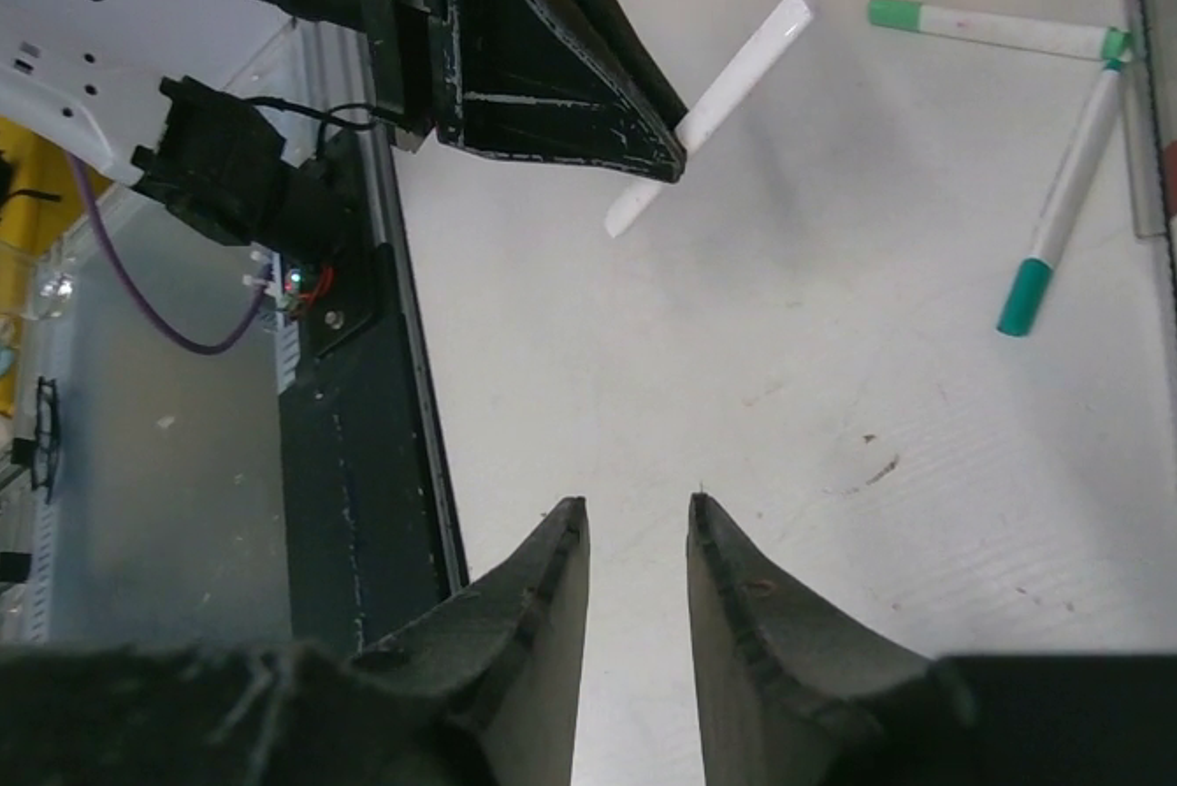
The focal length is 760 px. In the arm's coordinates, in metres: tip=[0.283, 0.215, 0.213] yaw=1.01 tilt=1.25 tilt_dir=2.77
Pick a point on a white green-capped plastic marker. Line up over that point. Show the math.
White green-capped plastic marker: pixel (1049, 37)
Going straight down, the gripper lands at: (883, 598)
Error right in the image ~ 0.099 m
Error up in the image ~ 0.238 m
Image right, in the arm's axes = (cos(yaw), sin(yaw)) = (cos(1.01), sin(1.01)) = (0.532, 0.847)
Image up, in the arm's axes = (-sin(yaw), cos(yaw)) = (-0.847, 0.532)
Move = error right * image right + error up * image up = 0.099 * (0.532, 0.847) + 0.238 * (-0.847, 0.532) = (-0.149, 0.210) m
New position = tip + move = (0.283, 0.215) + (-0.149, 0.210) = (0.134, 0.425) m
Distance to move = sqrt((-0.149)**2 + 0.210**2) = 0.257 m
Lined up before moving (within 0.02 m)? 0.257 >= 0.02, so no
